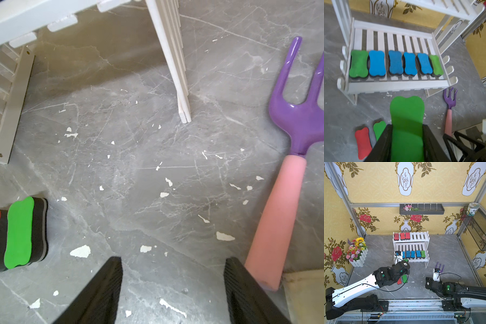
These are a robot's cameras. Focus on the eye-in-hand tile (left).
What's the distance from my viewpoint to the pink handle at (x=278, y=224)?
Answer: 145 mm
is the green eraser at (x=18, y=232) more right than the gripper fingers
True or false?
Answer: False
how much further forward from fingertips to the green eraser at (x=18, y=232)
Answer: 90 mm
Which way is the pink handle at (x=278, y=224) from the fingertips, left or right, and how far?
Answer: 86 mm to the right
